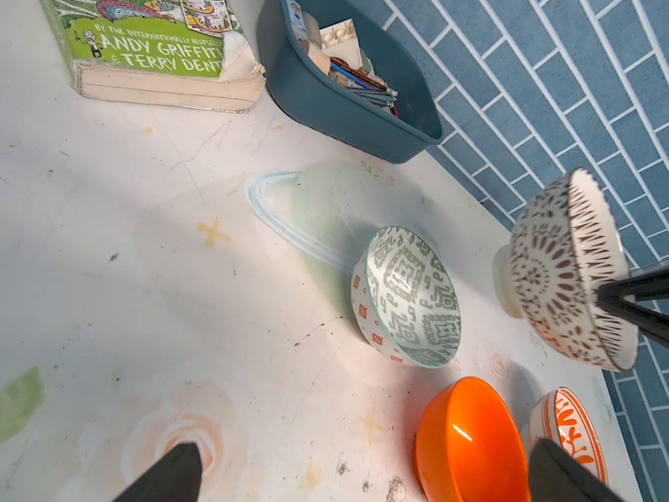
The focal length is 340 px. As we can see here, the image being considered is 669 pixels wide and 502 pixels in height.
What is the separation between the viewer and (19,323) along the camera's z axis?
0.174 metres

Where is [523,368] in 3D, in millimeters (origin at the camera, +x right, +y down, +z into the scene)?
(275, 159, 468)

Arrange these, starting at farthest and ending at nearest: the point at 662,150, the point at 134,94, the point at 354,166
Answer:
the point at 662,150
the point at 354,166
the point at 134,94

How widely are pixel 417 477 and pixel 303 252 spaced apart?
19.9cm

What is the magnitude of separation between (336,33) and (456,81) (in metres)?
0.204

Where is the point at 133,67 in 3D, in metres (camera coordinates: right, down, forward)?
(-0.128, -0.111, 0.233)

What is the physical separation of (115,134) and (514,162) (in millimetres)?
589

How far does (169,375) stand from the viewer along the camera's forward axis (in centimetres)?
20.2

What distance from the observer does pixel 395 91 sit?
51.3 centimetres

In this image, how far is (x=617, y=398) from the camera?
679mm

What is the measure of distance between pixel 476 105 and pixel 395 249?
0.345m

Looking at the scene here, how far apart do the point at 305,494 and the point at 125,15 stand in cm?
32.2

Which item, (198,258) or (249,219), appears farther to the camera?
(249,219)

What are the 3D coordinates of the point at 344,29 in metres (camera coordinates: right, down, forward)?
(0.014, -0.248, 0.411)

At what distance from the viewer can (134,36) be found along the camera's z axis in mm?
244

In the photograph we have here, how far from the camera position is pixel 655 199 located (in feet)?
1.953

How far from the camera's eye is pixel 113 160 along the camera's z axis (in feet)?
0.759

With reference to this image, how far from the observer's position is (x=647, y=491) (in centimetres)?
58.9

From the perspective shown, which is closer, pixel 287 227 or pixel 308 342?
pixel 308 342

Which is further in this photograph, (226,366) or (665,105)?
(665,105)

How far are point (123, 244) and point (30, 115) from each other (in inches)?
3.35

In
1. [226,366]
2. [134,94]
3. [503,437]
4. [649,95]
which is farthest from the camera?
[649,95]

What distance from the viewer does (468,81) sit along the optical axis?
1.641 ft
